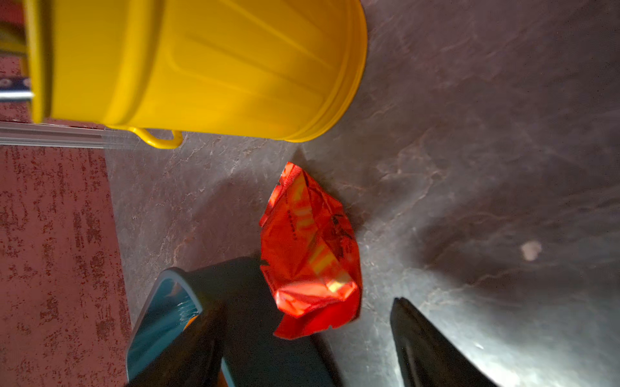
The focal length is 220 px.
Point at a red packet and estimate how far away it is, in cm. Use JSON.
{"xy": [308, 245], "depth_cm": 10.8}
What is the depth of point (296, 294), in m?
0.100
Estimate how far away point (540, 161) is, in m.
0.081
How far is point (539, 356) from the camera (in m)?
0.086
